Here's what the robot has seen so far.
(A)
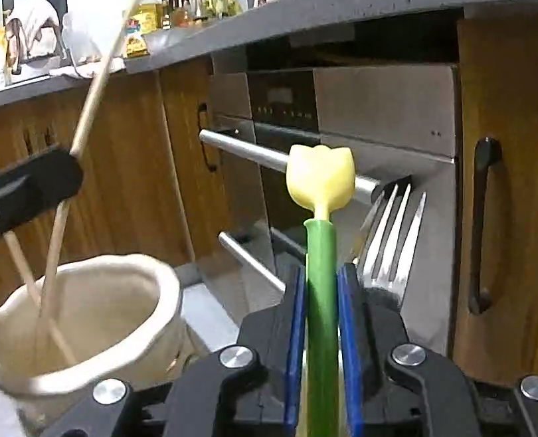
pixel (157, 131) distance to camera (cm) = 122
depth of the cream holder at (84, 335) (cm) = 16
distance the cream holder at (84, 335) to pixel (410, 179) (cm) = 29
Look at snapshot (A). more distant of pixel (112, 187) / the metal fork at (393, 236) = pixel (112, 187)
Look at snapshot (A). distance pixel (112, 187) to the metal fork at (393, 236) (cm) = 118
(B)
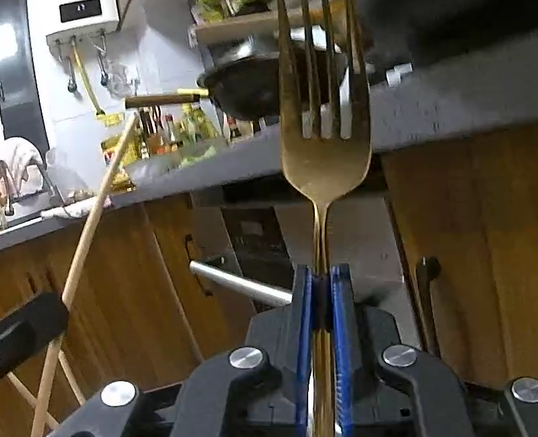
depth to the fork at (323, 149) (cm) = 11
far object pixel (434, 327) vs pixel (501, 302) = pixel (434, 327)
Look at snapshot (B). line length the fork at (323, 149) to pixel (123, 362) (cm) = 132
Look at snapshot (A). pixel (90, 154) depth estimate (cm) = 114
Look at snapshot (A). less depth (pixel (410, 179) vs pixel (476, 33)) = pixel (476, 33)
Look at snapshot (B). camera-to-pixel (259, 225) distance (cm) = 57
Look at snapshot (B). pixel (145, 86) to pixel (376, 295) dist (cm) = 162
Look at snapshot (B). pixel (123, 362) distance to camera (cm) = 123
